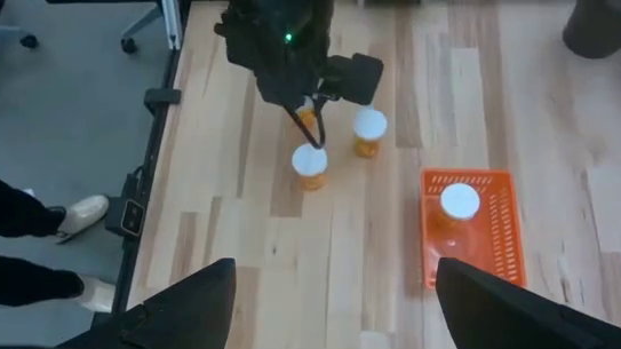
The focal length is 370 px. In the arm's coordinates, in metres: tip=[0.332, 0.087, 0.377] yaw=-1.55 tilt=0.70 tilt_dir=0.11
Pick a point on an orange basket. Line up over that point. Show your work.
Orange basket: at (485, 245)
Going straight down, the gripper lands at: (332, 324)
Error right in the image ≈ 0.204 m
Error up in the image ≈ 0.098 m
Image right, in the arm's axes = (cos(yaw), sin(yaw)) = (cos(-1.55), sin(-1.55)) = (0.021, -1.000)
Image up, in the arm's axes = (-sin(yaw), cos(yaw)) = (1.000, 0.021)
Move = error right × image right + error up × image up = 0.204 × (0.021, -1.000) + 0.098 × (1.000, 0.021) = (0.102, -0.202) m
New position = tip + move = (0.332, 0.087) + (0.102, -0.202) = (0.434, -0.115) m
Distance to move = √(0.102² + (-0.202)²) = 0.226 m
Lined up before moving (within 0.02 m)? 0.226 ≥ 0.02, so no
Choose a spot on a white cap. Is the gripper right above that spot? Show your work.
White cap: at (459, 196)
Going straight down, the gripper lands at: (332, 324)
Error right in the image ≈ 0.155 m
Error up in the image ≈ 0.144 m
Image right, in the arm's axes = (cos(yaw), sin(yaw)) = (cos(-1.55), sin(-1.55)) = (0.021, -1.000)
Image up, in the arm's axes = (-sin(yaw), cos(yaw)) = (1.000, 0.021)
Move = error right × image right + error up × image up = 0.155 × (0.021, -1.000) + 0.144 × (1.000, 0.021) = (0.147, -0.152) m
New position = tip + move = (0.332, 0.087) + (0.147, -0.152) = (0.479, -0.065) m
Distance to move = √(0.147² + (-0.152)²) = 0.211 m
Lined up (within 0.02 m)? 0.211 ≥ 0.02, so no
